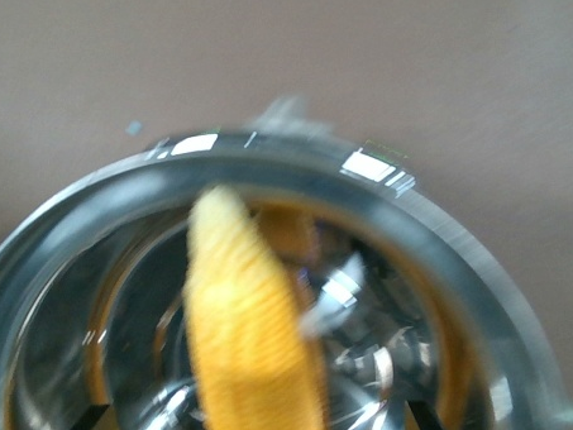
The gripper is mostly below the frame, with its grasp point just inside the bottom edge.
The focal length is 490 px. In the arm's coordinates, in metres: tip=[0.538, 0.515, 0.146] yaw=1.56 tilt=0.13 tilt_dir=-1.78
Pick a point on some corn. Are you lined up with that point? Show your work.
Corn: pixel (257, 374)
Where the gripper would land: (280, 369)
Gap right in the picture ≈ -0.009 m
Gap up in the picture ≈ -0.002 m
Picture right, in the arm's axes = (cos(yaw), sin(yaw)) = (cos(1.56), sin(1.56)) = (0.011, 1.000)
Picture up, in the arm's axes = (-sin(yaw), cos(yaw)) = (-1.000, 0.011)
Move = gap right · picture right + gap up · picture up = -0.009 · (0.011, 1.000) + (-0.002) · (-1.000, 0.011) = (0.002, -0.009) m
Target = tip + move = (0.538, 0.515) + (0.002, -0.009) = (0.540, 0.506) m
Length of the move = √(0.002² + (-0.009)²) = 0.009 m
Lined up (within 0.02 m)? 0.009 < 0.02, so yes
